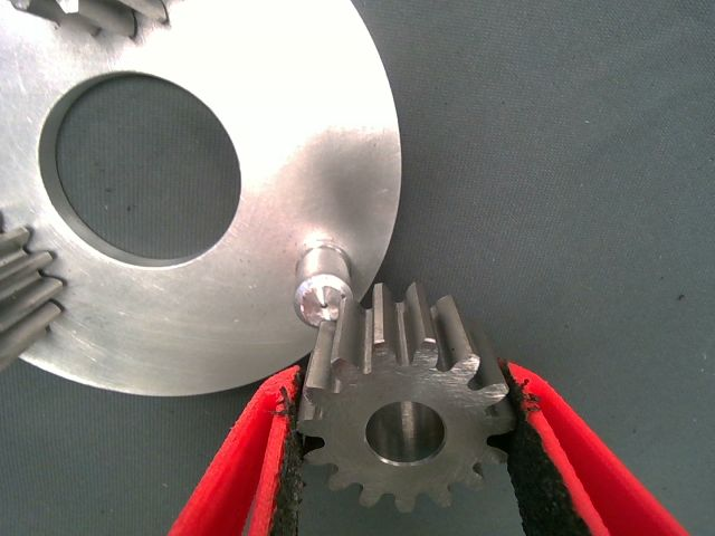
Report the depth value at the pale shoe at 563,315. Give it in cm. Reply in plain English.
I can't see the pale shoe here.
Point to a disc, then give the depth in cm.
279,146, 11.8cm
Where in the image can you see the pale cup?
This photo doesn't show any pale cup.
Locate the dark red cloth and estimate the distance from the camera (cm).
I don't see the dark red cloth anywhere in the frame.
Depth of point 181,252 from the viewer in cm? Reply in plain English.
From where the picture was taken, point 181,252 is about 12.7cm away.
